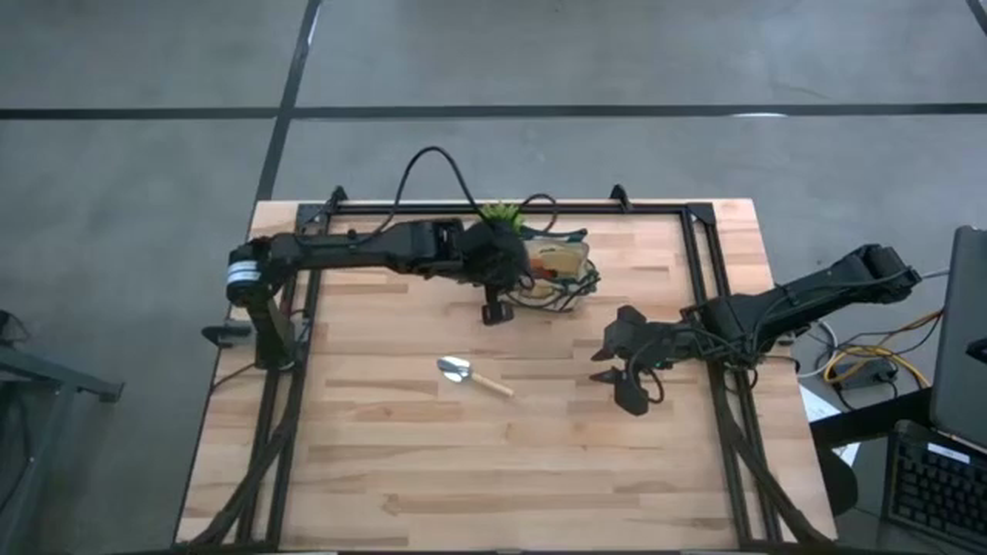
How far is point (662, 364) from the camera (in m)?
0.79
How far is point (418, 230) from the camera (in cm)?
70.0
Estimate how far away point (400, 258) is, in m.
0.68
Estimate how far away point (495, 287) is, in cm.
83.2
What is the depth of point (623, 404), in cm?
78.0
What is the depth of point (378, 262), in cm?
70.3
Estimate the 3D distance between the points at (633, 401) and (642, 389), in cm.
3.7
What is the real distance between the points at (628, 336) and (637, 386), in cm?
8.2
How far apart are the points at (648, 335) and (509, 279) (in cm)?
24.8
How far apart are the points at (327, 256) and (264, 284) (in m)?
0.10
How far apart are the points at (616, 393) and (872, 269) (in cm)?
42.0
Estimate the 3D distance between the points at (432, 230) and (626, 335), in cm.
35.1
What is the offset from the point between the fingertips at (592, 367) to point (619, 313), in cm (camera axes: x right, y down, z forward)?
4.3, -10.0, -2.0
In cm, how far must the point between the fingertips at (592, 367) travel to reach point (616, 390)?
11.1
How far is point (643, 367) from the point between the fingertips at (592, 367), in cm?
11.2
